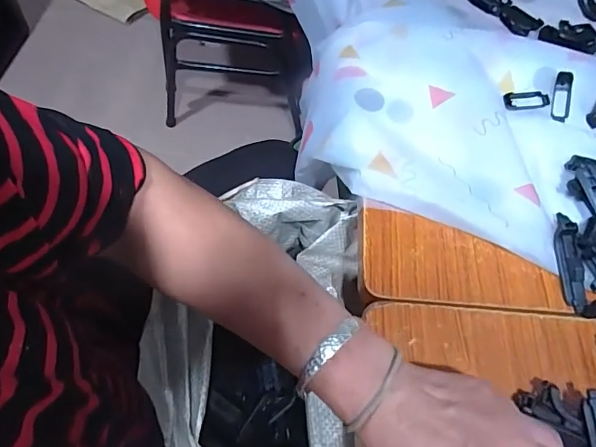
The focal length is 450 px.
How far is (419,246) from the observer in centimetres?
40.6

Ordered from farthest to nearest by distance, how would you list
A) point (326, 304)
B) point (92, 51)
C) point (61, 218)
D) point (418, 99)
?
point (92, 51) → point (418, 99) → point (326, 304) → point (61, 218)

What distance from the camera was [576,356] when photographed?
0.366 meters

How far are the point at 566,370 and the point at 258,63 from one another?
0.822 meters

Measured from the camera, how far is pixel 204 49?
0.950m

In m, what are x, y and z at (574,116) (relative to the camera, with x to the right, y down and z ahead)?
(0.289, -0.112, 0.457)

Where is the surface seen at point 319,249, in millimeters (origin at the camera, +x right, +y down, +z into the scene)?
(25, 28, 515)

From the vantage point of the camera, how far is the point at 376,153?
16.69 inches

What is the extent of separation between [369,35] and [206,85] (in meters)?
0.804

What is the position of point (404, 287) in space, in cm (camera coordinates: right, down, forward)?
(9.1, 5.4, 38.7)

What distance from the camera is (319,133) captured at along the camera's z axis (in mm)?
486

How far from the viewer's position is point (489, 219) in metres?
0.400

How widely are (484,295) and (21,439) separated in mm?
334

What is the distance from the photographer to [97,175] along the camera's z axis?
274 millimetres

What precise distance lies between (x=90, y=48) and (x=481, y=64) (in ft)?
4.124

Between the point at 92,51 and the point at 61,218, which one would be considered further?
the point at 92,51

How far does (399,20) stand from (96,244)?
406 mm

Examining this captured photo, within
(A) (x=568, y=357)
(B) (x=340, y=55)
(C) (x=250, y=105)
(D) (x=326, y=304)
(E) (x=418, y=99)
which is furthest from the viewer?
(C) (x=250, y=105)

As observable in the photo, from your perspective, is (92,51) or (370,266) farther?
(92,51)

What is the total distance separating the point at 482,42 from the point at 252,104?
806 mm

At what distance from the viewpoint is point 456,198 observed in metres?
0.408

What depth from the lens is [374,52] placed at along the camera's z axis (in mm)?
496
